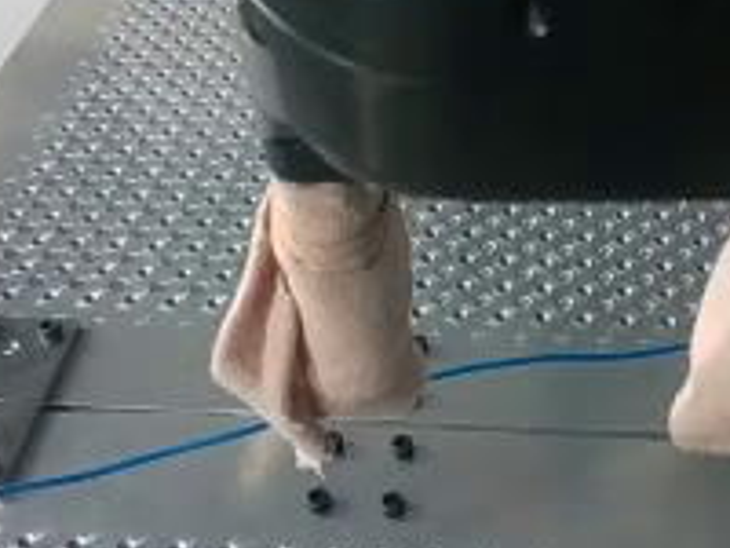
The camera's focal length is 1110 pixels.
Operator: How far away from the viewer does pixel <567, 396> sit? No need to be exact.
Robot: 49 cm.
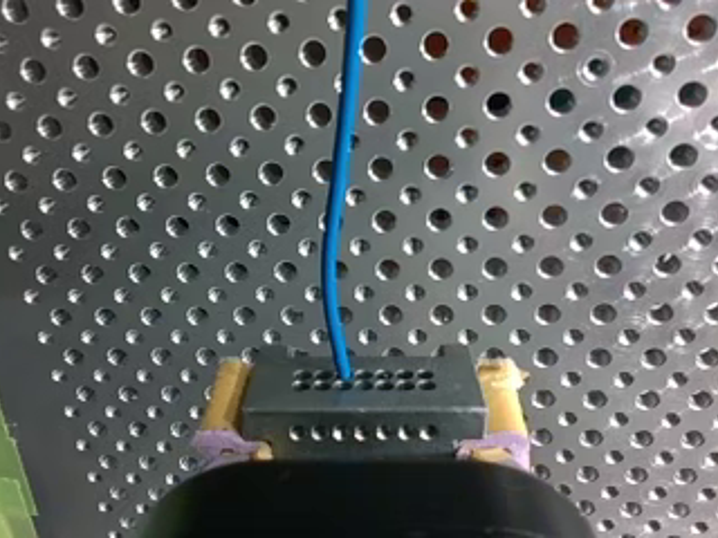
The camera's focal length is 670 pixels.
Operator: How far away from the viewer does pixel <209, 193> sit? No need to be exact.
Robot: 25 cm.
